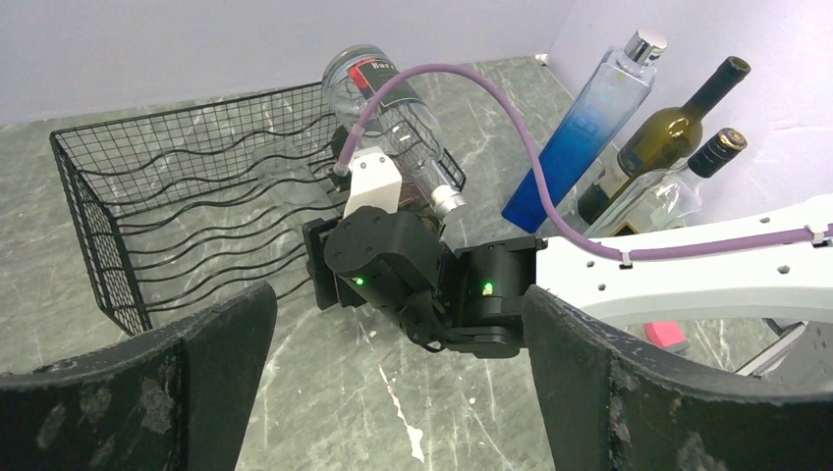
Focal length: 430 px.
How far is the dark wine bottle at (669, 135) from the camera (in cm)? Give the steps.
Real size ≈ 26.1 cm
Opposite edges: (577, 205), (731, 89)
Size in the image = √((731 − 577)² + (205 − 89)²) = 193 px
Depth = focal length × real size ÷ size in the image = 430 × 26.1 ÷ 193 = 58.2 cm
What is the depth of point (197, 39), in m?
0.59
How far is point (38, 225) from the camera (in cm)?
49.5
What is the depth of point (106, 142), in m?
0.58
